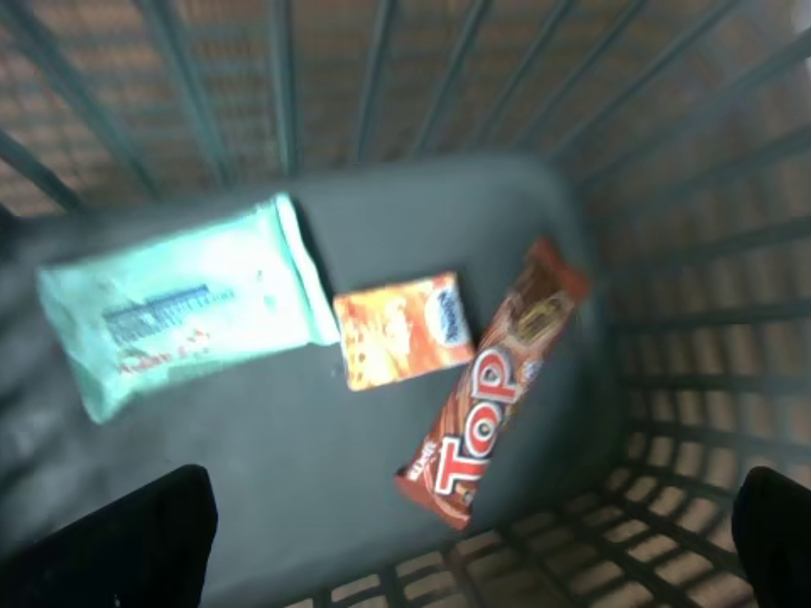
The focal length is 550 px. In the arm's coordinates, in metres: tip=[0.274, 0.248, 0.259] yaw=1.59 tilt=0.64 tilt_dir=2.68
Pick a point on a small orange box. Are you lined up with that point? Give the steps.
Small orange box: pixel (404, 331)
Going straight down, the gripper lands at: (334, 402)
Gap right in the image ≈ 0.035 m
Gap up in the image ≈ 0.041 m
Image right, in the arm's axes = (cos(yaw), sin(yaw)) = (cos(1.59), sin(1.59)) = (-0.019, 1.000)
Image up, in the arm's axes = (-sin(yaw), cos(yaw)) = (-1.000, -0.019)
Move = gap right · image right + gap up · image up = 0.035 · (-0.019, 1.000) + 0.041 · (-1.000, -0.019) = (-0.042, 0.034) m
Target = tip + move = (0.274, 0.248) + (-0.042, 0.034) = (0.232, 0.282) m
Distance to move = √((-0.042)² + 0.034²) = 0.054 m
Lined up (within 0.02 m)? 0.054 ≥ 0.02, so no
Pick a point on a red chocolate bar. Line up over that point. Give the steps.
Red chocolate bar: pixel (492, 387)
Going straight down, the gripper lands at: (334, 402)
Gap right in the image ≈ 0.093 m
Gap up in the image ≈ 0.008 m
Image right, in the arm's axes = (cos(yaw), sin(yaw)) = (cos(1.59), sin(1.59)) = (-0.019, 1.000)
Image up, in the arm's axes = (-sin(yaw), cos(yaw)) = (-1.000, -0.019)
Move = gap right · image right + gap up · image up = 0.093 · (-0.019, 1.000) + 0.008 · (-1.000, -0.019) = (-0.010, 0.093) m
Target = tip + move = (0.274, 0.248) + (-0.010, 0.093) = (0.264, 0.341) m
Distance to move = √((-0.010)² + 0.093²) = 0.094 m
Lined up already (within 0.02 m)? 0.094 ≥ 0.02, so no
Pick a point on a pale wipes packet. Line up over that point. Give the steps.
Pale wipes packet: pixel (179, 321)
Going straight down, the gripper lands at: (334, 402)
Gap right in the image ≈ -0.082 m
Gap up in the image ≈ 0.044 m
Image right, in the arm's axes = (cos(yaw), sin(yaw)) = (cos(1.59), sin(1.59)) = (-0.019, 1.000)
Image up, in the arm's axes = (-sin(yaw), cos(yaw)) = (-1.000, -0.019)
Move = gap right · image right + gap up · image up = -0.082 · (-0.019, 1.000) + 0.044 · (-1.000, -0.019) = (-0.042, -0.083) m
Target = tip + move = (0.274, 0.248) + (-0.042, -0.083) = (0.232, 0.165) m
Distance to move = √((-0.042)² + (-0.083)²) = 0.093 m
Lined up already (within 0.02 m)? 0.093 ≥ 0.02, so no
